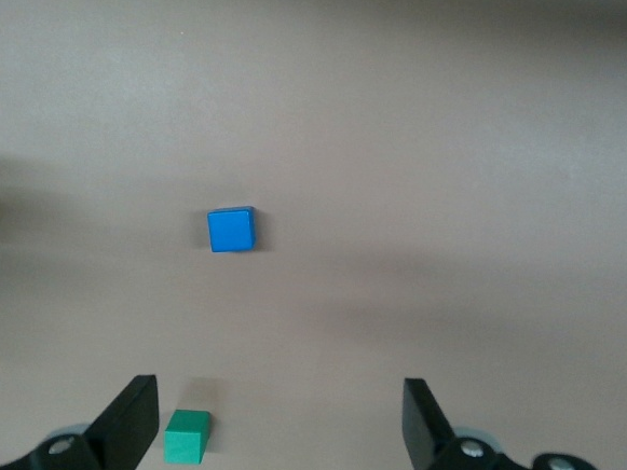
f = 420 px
depth of the spot at pixel (294, 41):
51 cm
distance between the spot at pixel (397, 7) and the spot at pixel (621, 272):
47 cm
distance from camera to the spot at pixel (272, 102):
52 cm
est. distance the spot at pixel (294, 41) to the spot at pixel (272, 102):
8 cm
depth at the spot at pixel (23, 329):
56 cm
